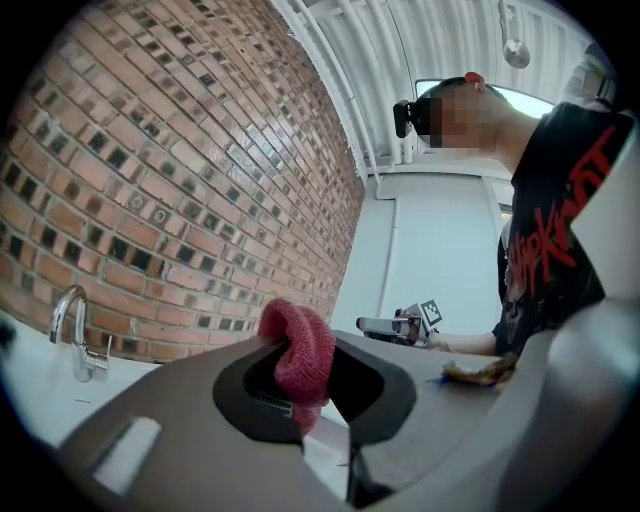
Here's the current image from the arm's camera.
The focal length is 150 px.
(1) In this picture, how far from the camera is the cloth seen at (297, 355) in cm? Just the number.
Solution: 7.6
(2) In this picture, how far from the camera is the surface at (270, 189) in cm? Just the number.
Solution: 57.9
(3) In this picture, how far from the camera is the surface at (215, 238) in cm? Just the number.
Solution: 42.2
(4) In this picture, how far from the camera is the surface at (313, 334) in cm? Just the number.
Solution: 8.6
